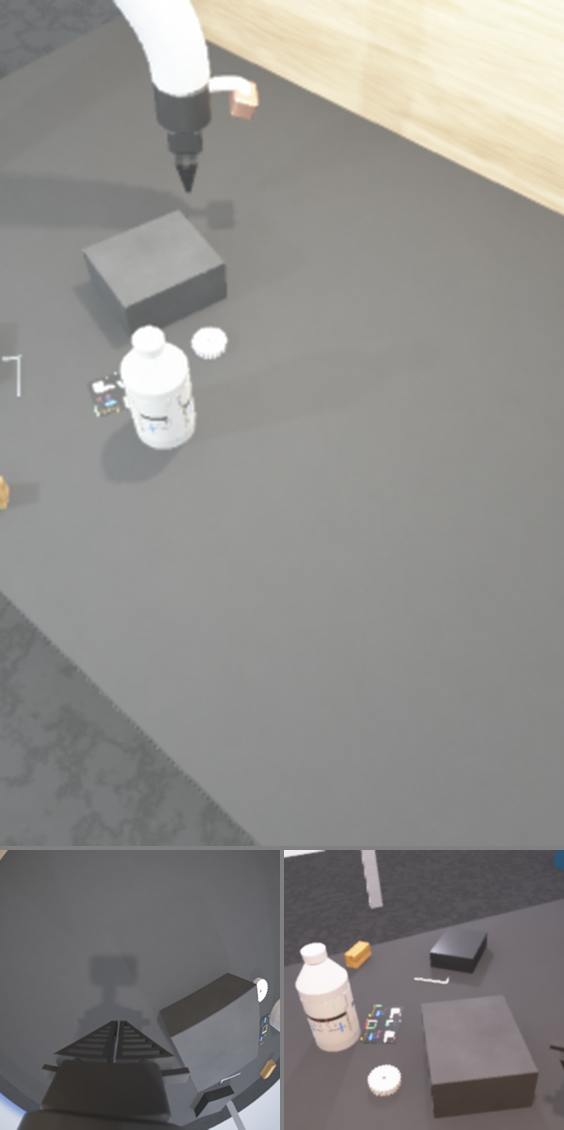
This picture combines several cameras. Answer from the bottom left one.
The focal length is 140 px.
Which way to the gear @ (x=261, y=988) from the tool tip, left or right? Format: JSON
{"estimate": "right"}
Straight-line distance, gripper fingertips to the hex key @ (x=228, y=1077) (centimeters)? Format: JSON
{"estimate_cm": 33.9}
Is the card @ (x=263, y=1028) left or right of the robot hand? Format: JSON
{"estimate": "right"}
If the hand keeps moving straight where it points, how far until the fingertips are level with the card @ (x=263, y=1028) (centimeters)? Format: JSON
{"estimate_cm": 5.3}
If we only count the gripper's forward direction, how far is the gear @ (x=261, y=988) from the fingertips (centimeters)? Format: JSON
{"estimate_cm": 4.0}
